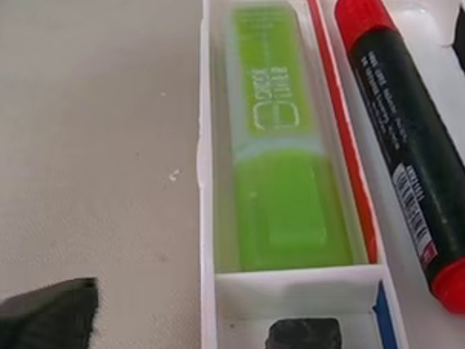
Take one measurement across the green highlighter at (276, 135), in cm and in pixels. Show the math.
Real size ≈ 2.4 cm
Edge pixels: (231, 139), (320, 132)
Size in the image = √((320 - 231)² + (139 - 132)²) = 89 px
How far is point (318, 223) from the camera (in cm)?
14.3
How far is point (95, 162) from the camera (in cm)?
18.4
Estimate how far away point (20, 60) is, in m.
0.22
